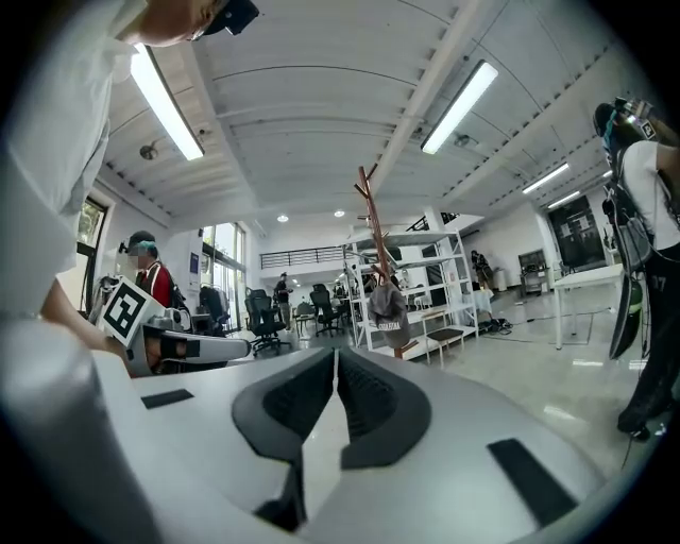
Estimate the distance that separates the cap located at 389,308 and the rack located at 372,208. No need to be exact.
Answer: 46 centimetres
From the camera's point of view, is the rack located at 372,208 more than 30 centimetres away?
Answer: yes
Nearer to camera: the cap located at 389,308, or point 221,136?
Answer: the cap located at 389,308
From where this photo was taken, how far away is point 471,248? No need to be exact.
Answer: 483 centimetres
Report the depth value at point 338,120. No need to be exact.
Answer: 141 centimetres
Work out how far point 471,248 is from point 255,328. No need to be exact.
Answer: 688 centimetres
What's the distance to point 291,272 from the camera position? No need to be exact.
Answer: 506 centimetres
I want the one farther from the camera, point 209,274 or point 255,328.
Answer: point 209,274
